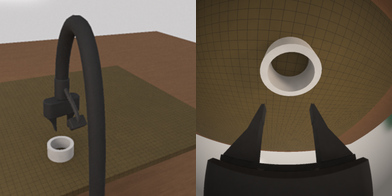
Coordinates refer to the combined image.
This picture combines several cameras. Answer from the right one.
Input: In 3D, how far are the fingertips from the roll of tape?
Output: Right now, the roll of tape is 9.9 cm from the gripper tips.
